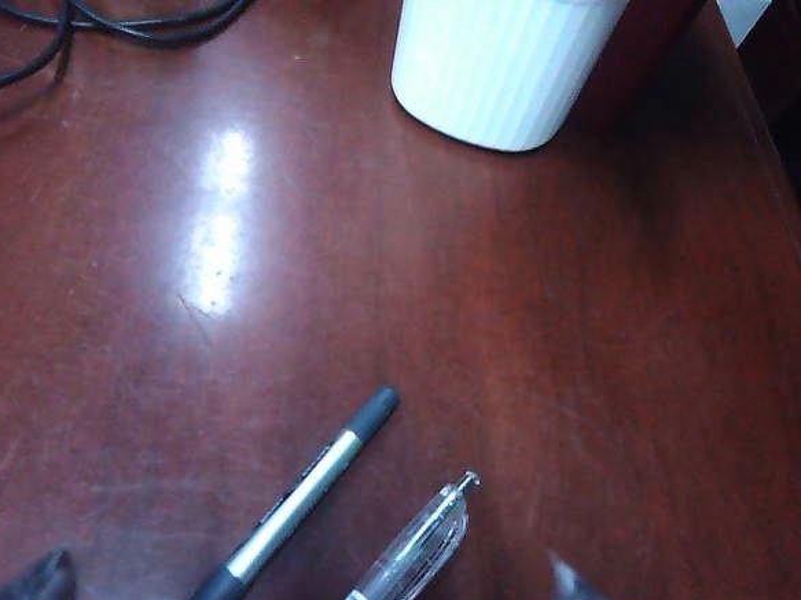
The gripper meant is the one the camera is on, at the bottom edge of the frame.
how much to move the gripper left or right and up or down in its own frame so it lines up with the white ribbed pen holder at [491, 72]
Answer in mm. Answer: right 56 and up 48
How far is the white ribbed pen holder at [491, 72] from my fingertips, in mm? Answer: 225
